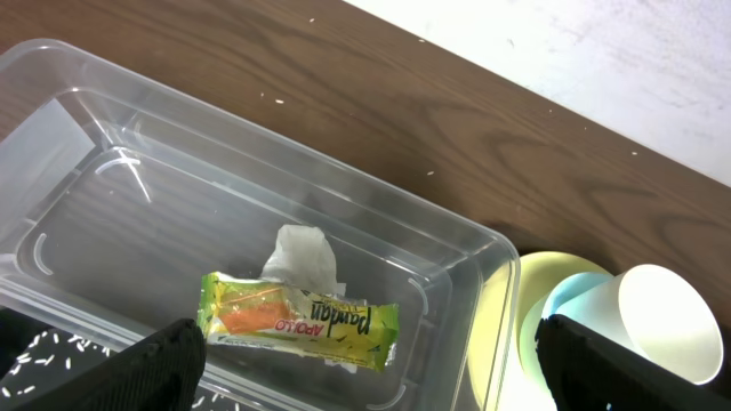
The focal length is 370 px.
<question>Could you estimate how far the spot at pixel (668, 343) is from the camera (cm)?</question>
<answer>23.9 cm</answer>
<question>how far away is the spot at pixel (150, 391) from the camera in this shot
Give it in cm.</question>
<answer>7.4 cm</answer>
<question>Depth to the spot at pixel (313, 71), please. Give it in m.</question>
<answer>0.385 m</answer>
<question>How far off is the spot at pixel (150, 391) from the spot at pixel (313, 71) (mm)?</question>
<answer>359 mm</answer>
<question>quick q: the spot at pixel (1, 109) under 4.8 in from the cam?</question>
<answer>No</answer>
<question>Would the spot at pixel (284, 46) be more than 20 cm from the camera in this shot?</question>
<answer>Yes</answer>
